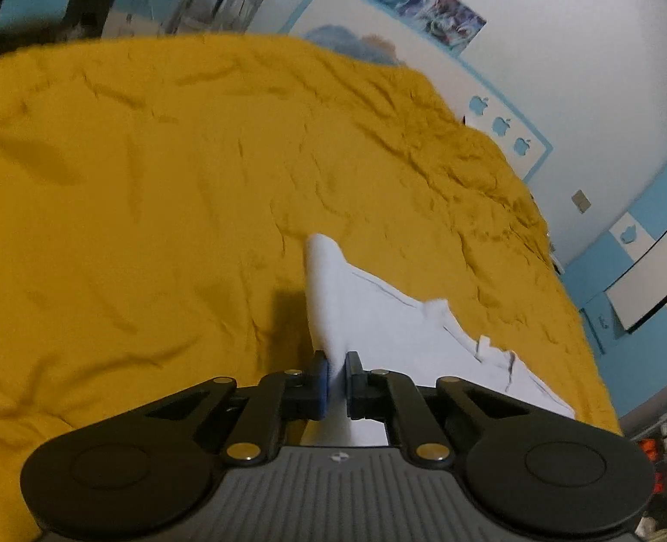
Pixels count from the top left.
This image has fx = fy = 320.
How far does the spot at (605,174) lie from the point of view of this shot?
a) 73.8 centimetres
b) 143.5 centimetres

b

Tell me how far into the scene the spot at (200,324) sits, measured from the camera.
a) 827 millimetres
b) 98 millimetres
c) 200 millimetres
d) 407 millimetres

c

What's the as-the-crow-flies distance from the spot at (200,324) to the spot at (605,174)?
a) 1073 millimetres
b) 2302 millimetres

b

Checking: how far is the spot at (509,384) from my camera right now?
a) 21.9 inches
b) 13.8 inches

b

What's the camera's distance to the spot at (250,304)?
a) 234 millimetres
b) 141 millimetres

a

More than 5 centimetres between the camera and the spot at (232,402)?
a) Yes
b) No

a

